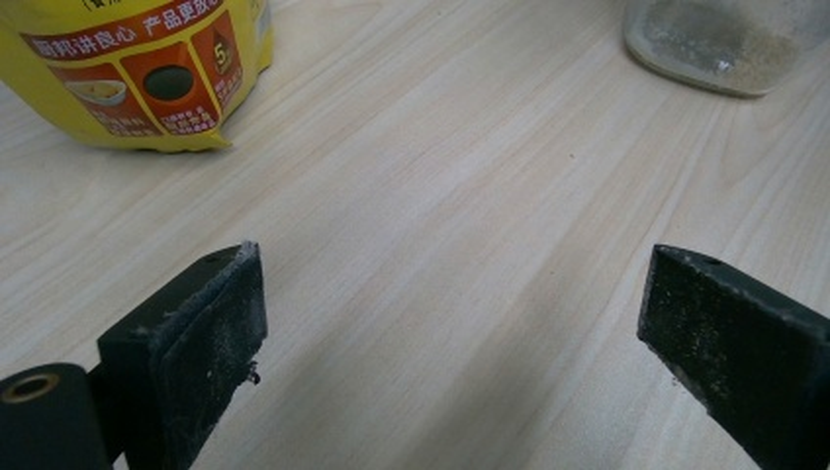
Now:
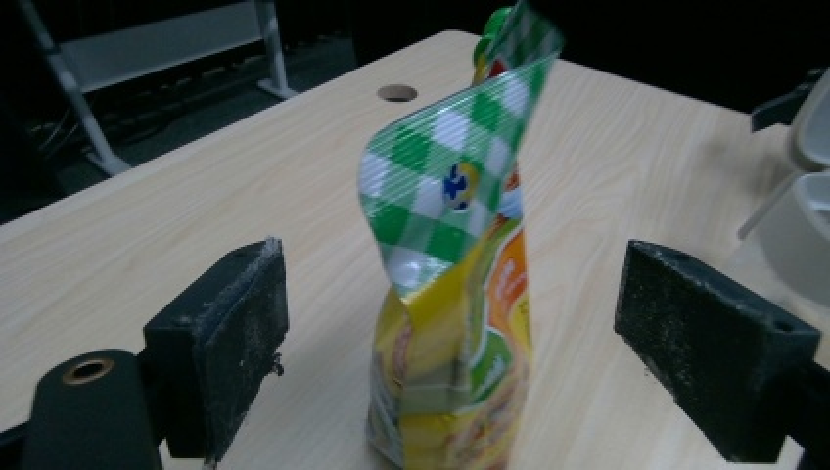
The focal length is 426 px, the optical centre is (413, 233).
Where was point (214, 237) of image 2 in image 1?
out of view
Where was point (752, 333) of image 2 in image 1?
on the gripper
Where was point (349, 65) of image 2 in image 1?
out of view
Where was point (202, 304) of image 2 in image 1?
on the gripper
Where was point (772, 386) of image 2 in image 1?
on the gripper
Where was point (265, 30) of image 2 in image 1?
out of view
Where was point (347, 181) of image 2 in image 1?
out of view
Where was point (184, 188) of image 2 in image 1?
out of view
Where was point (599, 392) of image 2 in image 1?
[436, 79]
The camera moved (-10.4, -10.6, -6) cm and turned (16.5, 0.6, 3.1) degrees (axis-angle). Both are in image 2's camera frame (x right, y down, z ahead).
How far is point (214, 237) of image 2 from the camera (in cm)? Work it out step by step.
Same point in image 1: out of view, so can't triangulate
Depth by eye: about 32.5 cm
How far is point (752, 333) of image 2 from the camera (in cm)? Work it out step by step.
Same point in image 1: it moves with the camera, so can't triangulate
Depth by eye: about 6.2 cm
